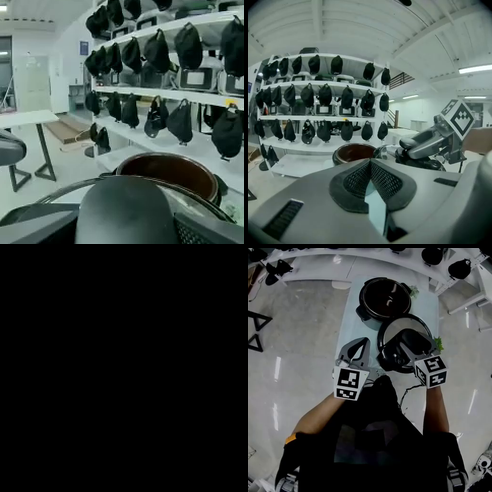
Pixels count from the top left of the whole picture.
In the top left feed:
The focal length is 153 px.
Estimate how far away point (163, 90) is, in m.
0.94
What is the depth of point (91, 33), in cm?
136.2
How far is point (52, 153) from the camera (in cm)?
236.5
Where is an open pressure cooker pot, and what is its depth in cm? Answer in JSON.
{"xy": [169, 170], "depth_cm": 42.0}
